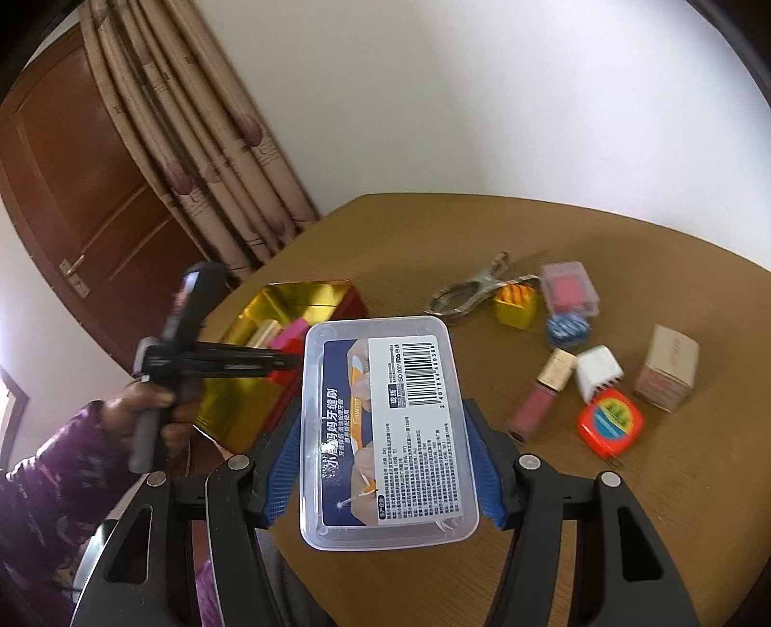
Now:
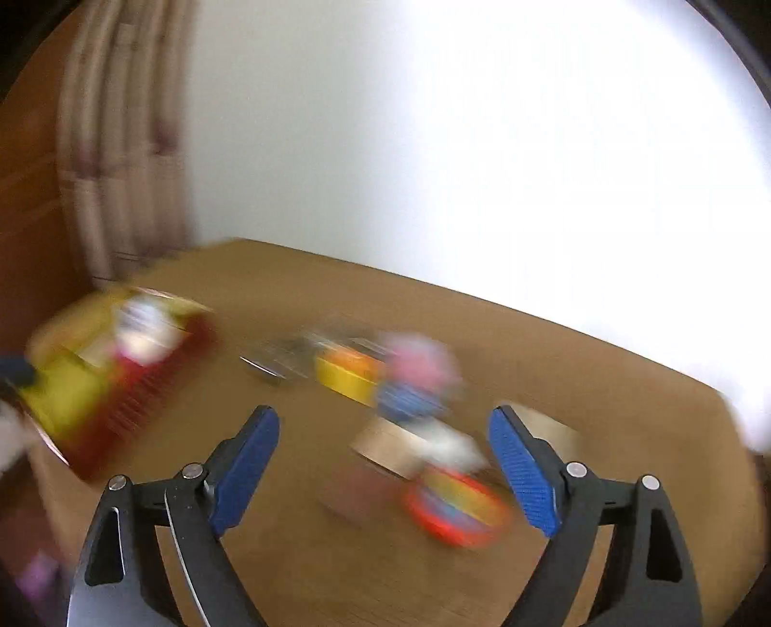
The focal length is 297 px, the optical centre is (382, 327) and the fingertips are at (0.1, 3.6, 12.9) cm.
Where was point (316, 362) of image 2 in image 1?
[496, 304]
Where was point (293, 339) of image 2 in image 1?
[467, 285]
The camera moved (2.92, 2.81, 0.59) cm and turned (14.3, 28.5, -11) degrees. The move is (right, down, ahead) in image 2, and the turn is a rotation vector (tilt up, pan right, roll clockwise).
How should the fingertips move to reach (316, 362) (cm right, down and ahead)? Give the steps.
Match in image 1: (496, 304)
Lens distortion: small
Without the rotation = (496, 304) rotated by (-14.3, -28.5, 11) degrees = (339, 386)
Parallax in y = 386 − 362 = 24 px
Pixels from centre = 386 − 327 = 59 px
Depth = (focal length × move down − pixels from centre × move ahead) ÷ parallax = (297 × 2.81 − 59 × 0.59) ÷ 24 = (834.57 − 34.81) ÷ 24 = 799.76 ÷ 24 = 33.3 cm
Right of the camera ≈ -7.6 cm
Down from the camera ≈ 4.1 cm
From the fingertips = (right, down, depth) − fingertips = (-7.6, 4.1, 33.3) − (0.1, 3.6, 12.9) = (-7.7, 0.5, 20.4) cm
If I closed now, would that point be between the fingertips? no
